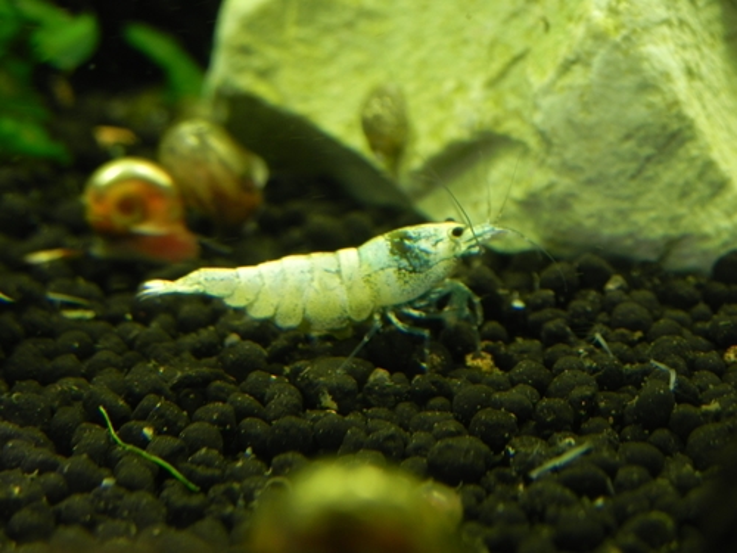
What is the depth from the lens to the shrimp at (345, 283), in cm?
16.0
